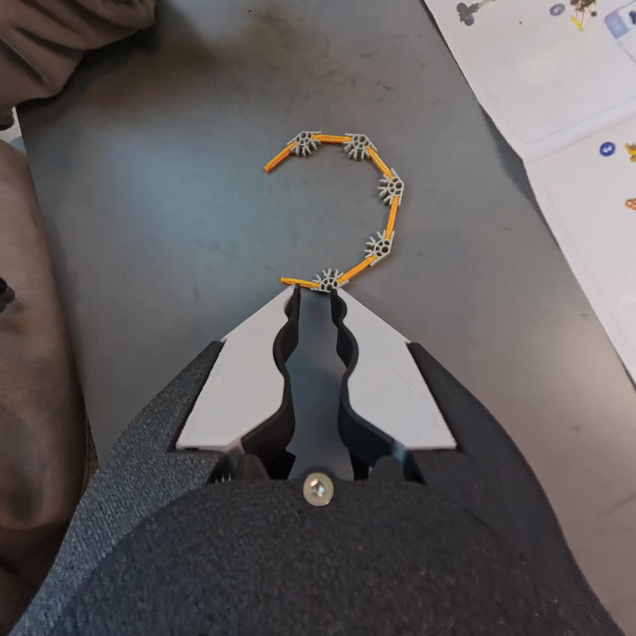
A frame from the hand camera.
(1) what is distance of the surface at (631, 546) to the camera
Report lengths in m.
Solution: 0.120 meters
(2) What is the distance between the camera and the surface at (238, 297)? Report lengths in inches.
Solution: 7.0 inches
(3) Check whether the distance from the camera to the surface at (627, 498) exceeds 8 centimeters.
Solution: yes
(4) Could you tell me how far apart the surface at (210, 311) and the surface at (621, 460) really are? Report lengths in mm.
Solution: 234 millimeters
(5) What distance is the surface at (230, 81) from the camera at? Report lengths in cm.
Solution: 19.5 centimeters
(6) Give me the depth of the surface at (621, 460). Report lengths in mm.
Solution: 124 millimeters
